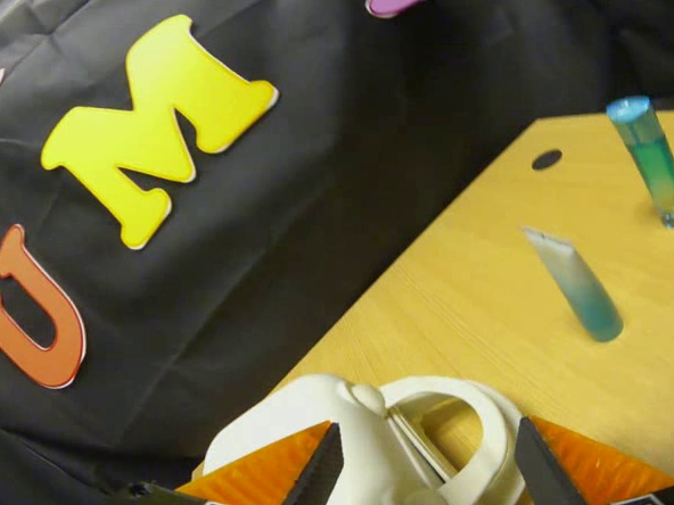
The actual distance between the spot at [256, 102] and the spot at [311, 50] is close to 14.0 cm.
Between the spot at [408, 307] and the spot at [642, 109], the greater distance from the camera belongs to the spot at [408, 307].
Looking through the camera, the spot at [260, 226] is about 60.1 cm away.
The spot at [256, 102] lies at roughly 55.3 cm from the camera.
Comparing how far the spot at [520, 298] and the spot at [621, 322] are from the camera, the nearer is the spot at [621, 322].
The spot at [311, 50] appears at a camera distance of 54.7 cm.
